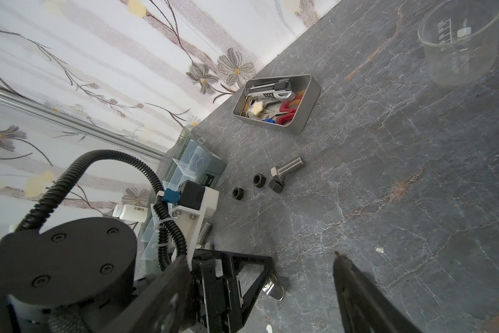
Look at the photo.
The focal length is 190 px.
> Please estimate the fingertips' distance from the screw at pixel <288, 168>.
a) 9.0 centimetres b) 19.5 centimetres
b
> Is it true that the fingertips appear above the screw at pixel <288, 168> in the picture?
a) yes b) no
b
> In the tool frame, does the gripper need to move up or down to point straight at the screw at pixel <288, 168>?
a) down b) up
a
